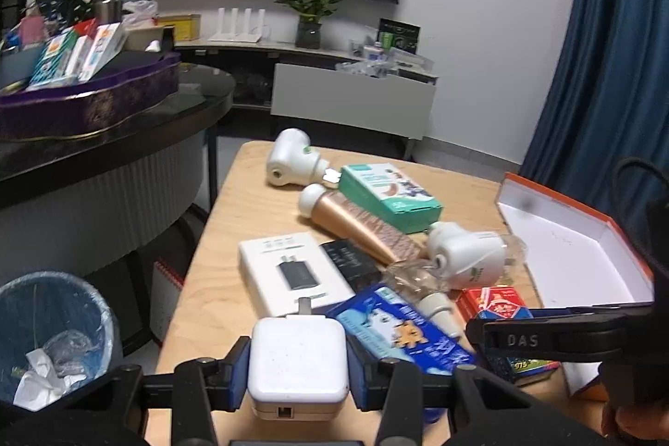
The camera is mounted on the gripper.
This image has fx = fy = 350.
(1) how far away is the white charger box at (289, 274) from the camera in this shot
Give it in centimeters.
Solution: 22.8 cm
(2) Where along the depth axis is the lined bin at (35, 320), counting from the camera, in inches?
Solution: 14.5 in
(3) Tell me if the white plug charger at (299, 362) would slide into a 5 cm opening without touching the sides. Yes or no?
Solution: Yes
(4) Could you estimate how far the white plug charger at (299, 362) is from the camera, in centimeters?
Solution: 12.8 cm
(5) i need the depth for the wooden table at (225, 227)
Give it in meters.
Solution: 0.306 m
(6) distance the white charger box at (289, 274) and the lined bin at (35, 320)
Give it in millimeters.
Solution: 386 mm
